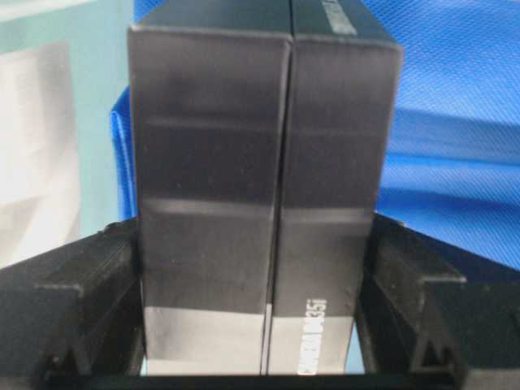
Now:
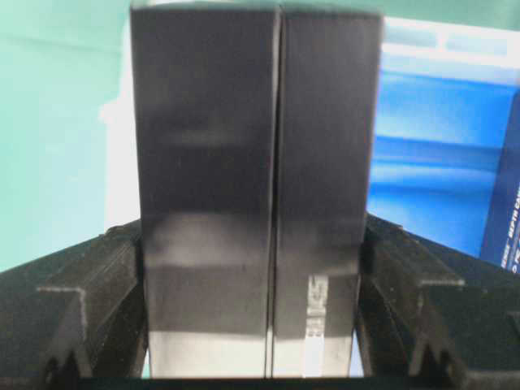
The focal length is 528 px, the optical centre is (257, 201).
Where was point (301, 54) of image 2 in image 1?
moved
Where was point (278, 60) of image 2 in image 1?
moved
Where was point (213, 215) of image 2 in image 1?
moved
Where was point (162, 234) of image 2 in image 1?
moved
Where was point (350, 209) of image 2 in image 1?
moved
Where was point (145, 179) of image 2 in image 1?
moved
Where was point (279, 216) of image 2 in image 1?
moved
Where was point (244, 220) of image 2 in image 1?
moved
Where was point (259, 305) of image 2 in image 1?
moved
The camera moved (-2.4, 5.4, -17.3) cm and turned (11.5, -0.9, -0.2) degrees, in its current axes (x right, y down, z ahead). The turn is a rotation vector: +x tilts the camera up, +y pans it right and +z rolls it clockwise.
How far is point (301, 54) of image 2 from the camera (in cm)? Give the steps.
Match in image 1: it moved, so can't triangulate
Depth: about 10.3 cm
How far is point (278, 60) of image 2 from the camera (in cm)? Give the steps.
Match in image 1: it moved, so can't triangulate
Depth: about 10.3 cm
